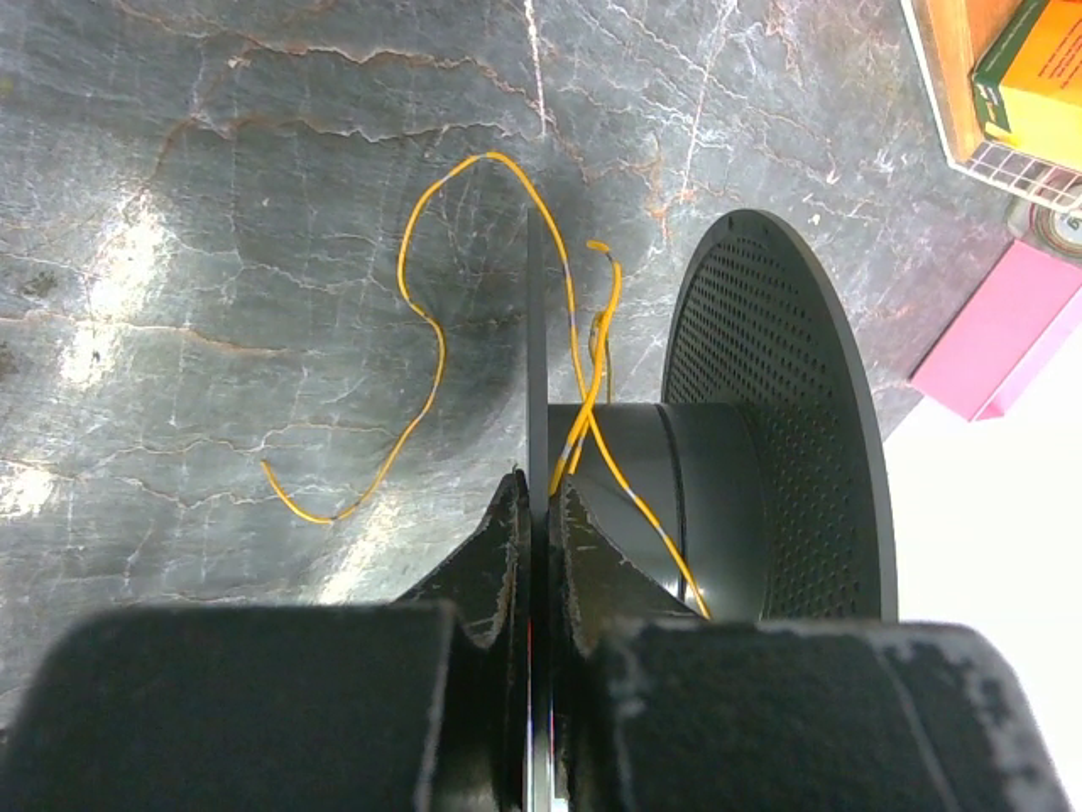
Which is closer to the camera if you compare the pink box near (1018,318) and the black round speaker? black round speaker
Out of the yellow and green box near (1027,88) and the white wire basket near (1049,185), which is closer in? yellow and green box
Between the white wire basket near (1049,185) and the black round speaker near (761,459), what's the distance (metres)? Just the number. 0.349
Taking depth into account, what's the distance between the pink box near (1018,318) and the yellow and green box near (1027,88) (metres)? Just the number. 0.349
